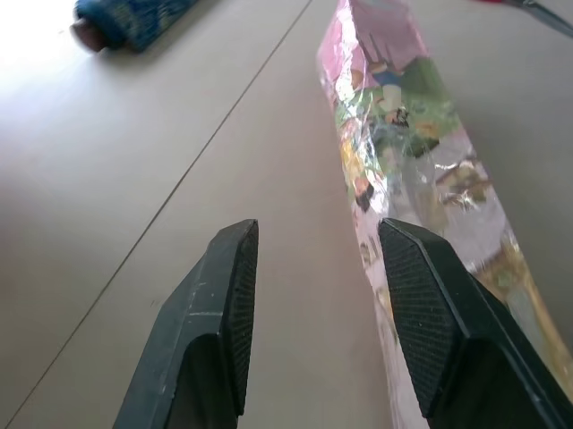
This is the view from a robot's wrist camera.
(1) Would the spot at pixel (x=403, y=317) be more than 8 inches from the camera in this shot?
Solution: nope
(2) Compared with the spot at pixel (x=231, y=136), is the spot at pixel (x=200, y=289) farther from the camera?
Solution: nope
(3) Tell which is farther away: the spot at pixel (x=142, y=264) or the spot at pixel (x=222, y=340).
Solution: the spot at pixel (x=142, y=264)
